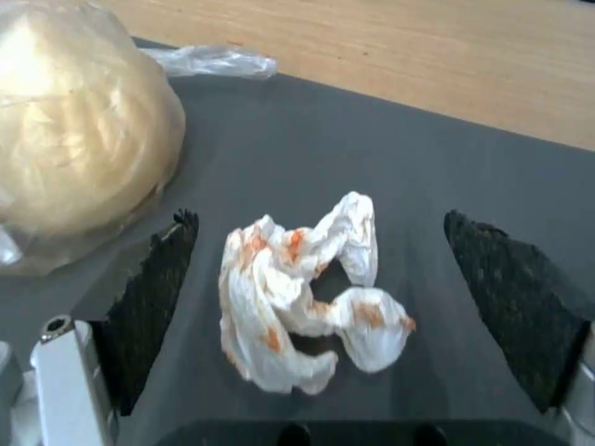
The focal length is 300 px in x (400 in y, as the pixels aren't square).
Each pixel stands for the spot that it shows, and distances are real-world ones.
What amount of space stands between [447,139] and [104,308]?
20.7 centimetres

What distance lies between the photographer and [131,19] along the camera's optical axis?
24.9 centimetres

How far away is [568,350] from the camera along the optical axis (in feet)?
0.240

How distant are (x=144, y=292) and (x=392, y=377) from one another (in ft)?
0.310

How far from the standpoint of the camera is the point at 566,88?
268 millimetres

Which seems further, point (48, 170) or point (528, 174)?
point (528, 174)

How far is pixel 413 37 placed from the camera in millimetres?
291

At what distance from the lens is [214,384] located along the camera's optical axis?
113 millimetres

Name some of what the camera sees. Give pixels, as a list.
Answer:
- crumpled white tissue (304, 291)

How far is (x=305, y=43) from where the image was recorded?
0.258m

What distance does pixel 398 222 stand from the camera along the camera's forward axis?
16.3cm

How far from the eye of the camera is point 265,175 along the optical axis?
6.69 inches

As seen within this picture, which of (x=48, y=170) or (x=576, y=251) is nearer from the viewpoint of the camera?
(x=48, y=170)

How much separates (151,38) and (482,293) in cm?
25.5

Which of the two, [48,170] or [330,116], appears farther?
[330,116]

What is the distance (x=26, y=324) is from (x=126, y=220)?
46mm

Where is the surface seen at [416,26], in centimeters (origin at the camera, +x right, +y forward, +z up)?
(11.9, 30.5, 15.0)

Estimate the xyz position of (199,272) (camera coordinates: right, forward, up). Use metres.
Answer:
(-0.044, 0.135, -0.017)
